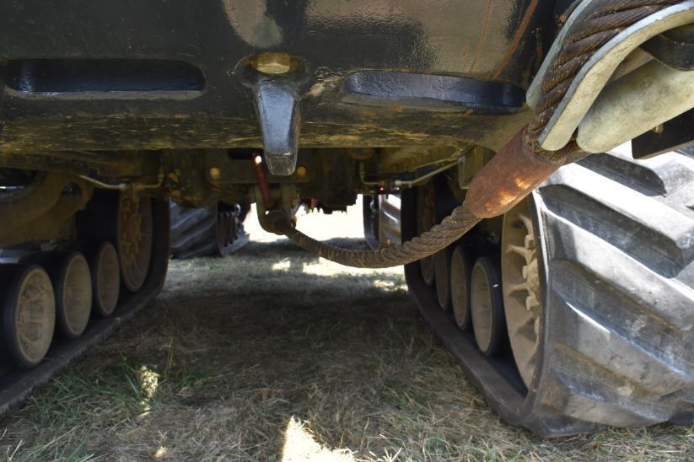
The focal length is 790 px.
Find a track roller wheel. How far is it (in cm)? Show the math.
Location: (25, 314)
Endpoints: (24, 264), (26, 368)
Apparent span = √((26 - 24)² + (368 - 264)²) = 104 px
Real span ≈ 37.0 cm
Distance from the camera = focal length × real span / apparent span = 790 × 37.0 / 104 = 281.1 cm
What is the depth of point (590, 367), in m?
1.978
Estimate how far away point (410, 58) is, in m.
1.445
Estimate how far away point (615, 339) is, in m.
1.909
